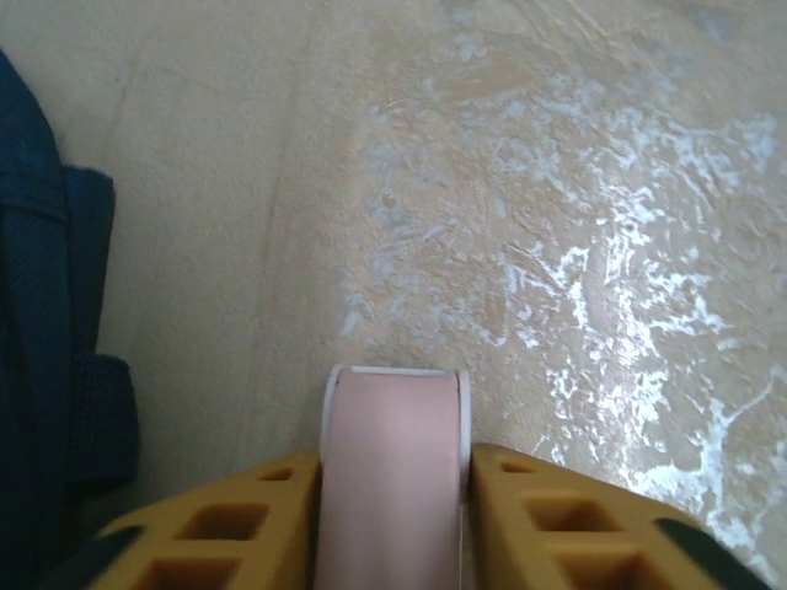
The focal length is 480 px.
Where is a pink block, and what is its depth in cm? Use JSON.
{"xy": [394, 430], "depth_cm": 8.1}
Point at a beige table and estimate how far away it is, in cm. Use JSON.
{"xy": [578, 221], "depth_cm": 11.1}
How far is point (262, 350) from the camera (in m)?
0.112
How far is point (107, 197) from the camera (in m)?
0.118
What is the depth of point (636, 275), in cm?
10.8
